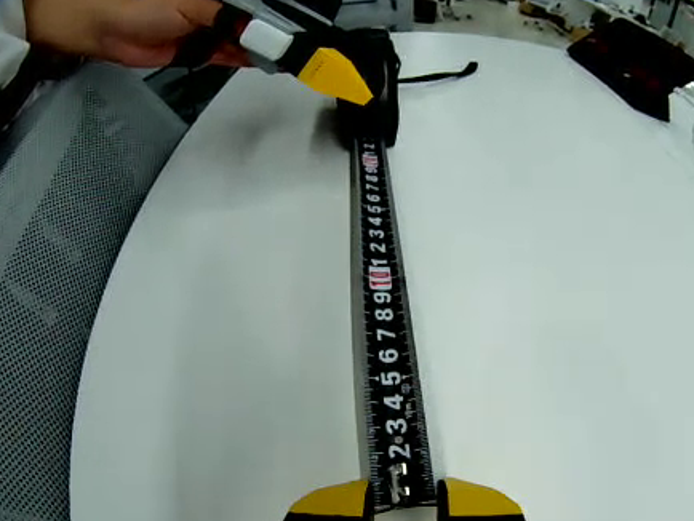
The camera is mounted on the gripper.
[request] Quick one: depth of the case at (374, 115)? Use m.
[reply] 0.225 m
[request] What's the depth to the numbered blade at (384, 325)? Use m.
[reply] 0.146 m
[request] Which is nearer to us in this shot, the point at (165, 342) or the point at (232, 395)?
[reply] The point at (232, 395)
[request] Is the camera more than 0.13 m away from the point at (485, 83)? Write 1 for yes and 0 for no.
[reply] 1
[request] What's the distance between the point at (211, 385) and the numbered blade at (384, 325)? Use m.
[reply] 0.092 m
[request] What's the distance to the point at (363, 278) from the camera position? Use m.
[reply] 0.163 m
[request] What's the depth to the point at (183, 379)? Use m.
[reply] 0.156 m
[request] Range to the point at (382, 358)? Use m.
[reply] 0.133 m
